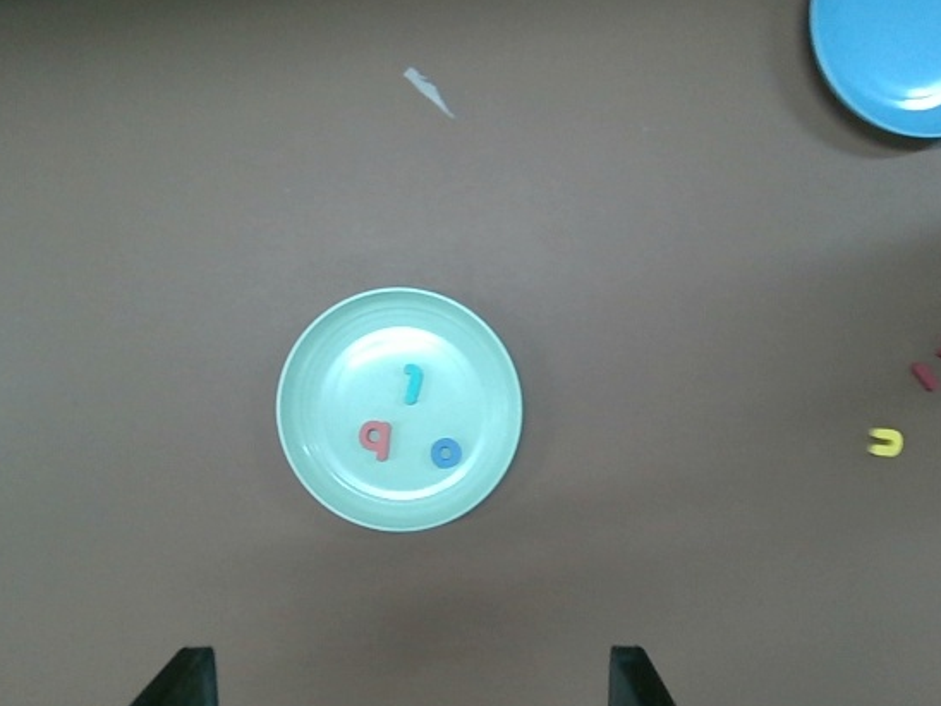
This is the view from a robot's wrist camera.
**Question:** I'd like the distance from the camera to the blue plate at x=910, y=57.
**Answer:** 0.547 m

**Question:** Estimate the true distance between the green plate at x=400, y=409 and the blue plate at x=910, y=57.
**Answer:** 0.514 m

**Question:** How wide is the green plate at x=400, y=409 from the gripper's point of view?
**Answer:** 0.198 m

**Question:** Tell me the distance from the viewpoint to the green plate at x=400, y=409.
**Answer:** 0.557 m

